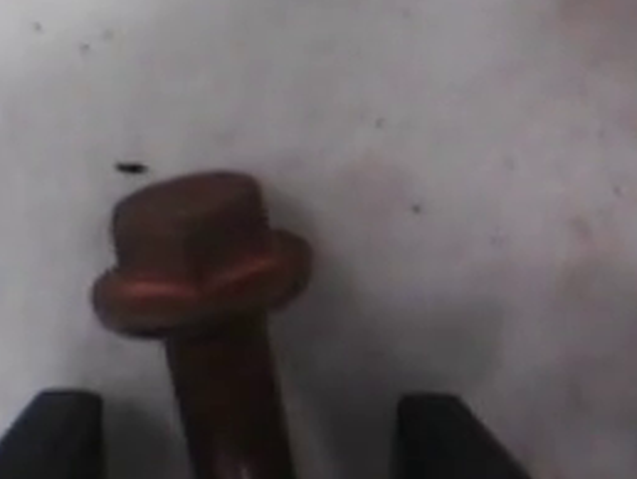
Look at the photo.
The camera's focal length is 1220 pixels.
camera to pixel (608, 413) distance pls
0.128 m.

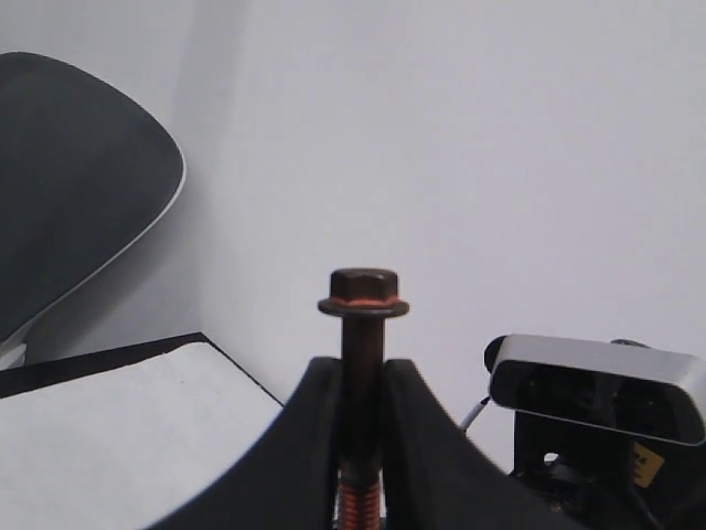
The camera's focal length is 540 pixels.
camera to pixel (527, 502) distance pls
0.068 m.

